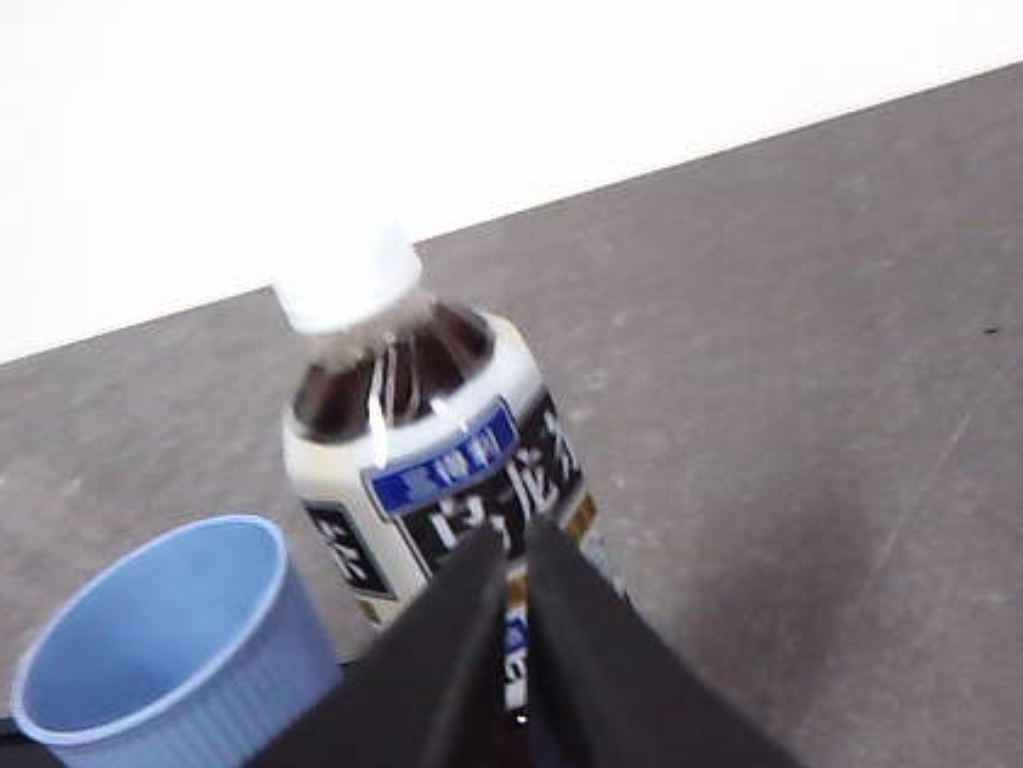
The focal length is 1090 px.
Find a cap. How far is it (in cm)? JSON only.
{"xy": [341, 273], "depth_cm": 22.5}
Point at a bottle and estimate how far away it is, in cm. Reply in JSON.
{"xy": [424, 436], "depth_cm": 22.1}
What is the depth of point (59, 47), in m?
0.773
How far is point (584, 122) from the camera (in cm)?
74.4
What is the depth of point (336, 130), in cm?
77.4
